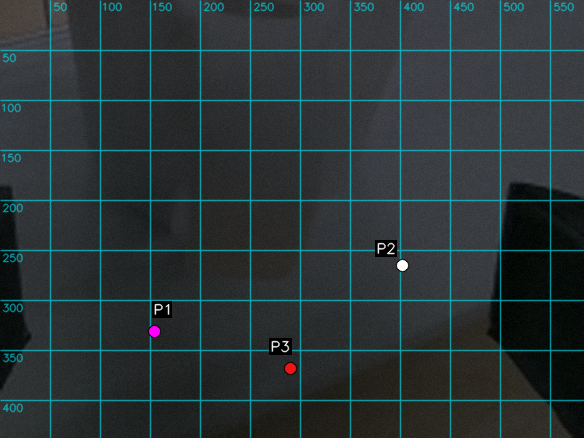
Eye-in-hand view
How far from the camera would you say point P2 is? 19.1 cm
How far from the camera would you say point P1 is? 16.7 cm
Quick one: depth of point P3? 16.7 cm
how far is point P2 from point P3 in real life 4.5 cm
